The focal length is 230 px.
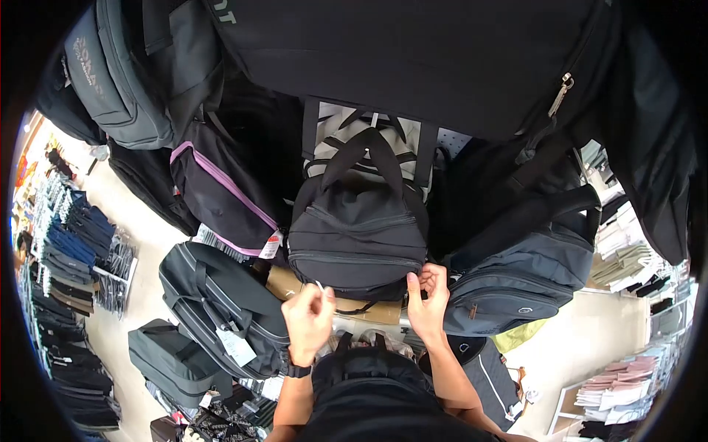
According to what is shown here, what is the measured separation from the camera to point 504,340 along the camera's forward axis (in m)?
1.151

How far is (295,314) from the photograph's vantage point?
31.4 cm

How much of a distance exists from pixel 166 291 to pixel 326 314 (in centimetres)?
58.4

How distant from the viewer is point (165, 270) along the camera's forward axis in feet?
1.729

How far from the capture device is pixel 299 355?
31.8 centimetres

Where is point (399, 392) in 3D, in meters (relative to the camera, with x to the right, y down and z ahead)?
(0.077, 0.324, 0.346)

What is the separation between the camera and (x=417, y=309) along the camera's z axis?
0.368 m

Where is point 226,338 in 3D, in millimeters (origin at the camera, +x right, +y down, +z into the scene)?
(-363, 310, 483)

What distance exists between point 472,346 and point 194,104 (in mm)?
932

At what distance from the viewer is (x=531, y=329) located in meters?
1.073

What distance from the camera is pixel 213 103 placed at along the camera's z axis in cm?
19.2

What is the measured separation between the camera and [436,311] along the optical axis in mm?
358

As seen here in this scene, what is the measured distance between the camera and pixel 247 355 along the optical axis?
500mm

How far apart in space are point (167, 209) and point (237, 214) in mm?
353

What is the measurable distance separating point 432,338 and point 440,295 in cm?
8.6

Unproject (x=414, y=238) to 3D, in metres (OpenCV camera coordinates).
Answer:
(0.078, 0.019, 0.311)

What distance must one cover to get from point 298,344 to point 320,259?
14.8cm

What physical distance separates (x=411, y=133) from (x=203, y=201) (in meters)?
0.375

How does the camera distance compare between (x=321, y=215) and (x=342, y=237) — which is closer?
(x=321, y=215)
